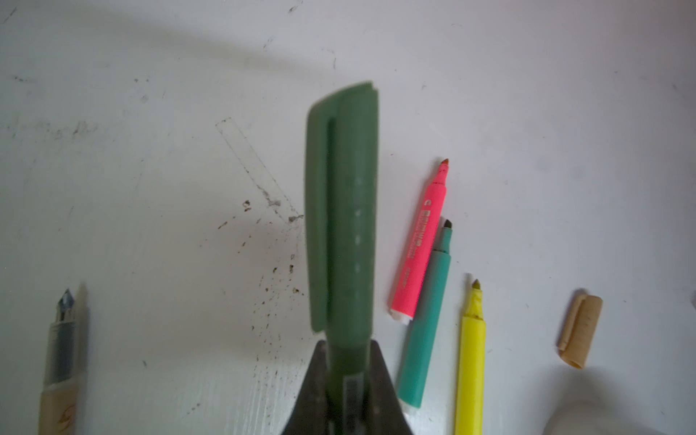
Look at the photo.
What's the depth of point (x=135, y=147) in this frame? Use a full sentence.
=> The distance from the camera to point (x=135, y=147) is 6.1 in.
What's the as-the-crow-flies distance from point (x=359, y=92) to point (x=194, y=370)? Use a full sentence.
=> Measured in 3D, the distance from point (x=359, y=92) to point (x=194, y=370) is 6.4 in.
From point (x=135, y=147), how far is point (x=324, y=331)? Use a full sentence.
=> As the crow flies, point (x=135, y=147) to point (x=324, y=331) is 6.8 in.
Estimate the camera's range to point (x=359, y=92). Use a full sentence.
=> Point (x=359, y=92) has a depth from the camera of 2.1 in.
